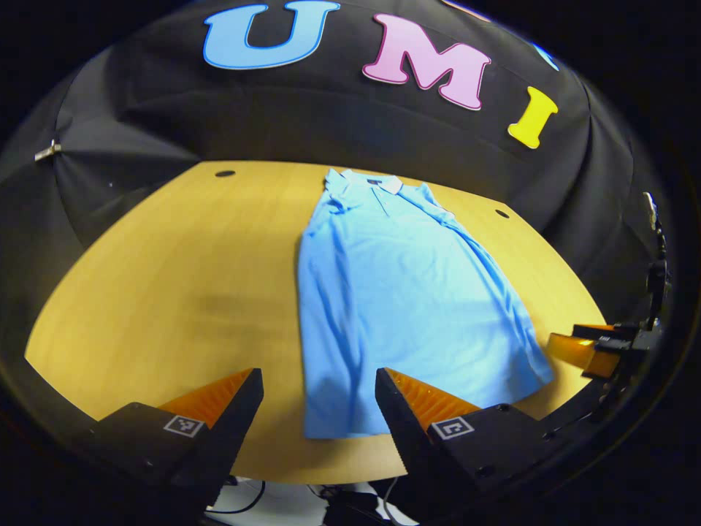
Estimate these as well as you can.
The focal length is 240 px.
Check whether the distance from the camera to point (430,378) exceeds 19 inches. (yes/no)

No

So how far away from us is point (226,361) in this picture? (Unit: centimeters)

About 17.4 centimeters from the camera.

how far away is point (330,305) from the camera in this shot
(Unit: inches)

The depth is 9.7 inches.

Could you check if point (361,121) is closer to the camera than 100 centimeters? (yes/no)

Yes

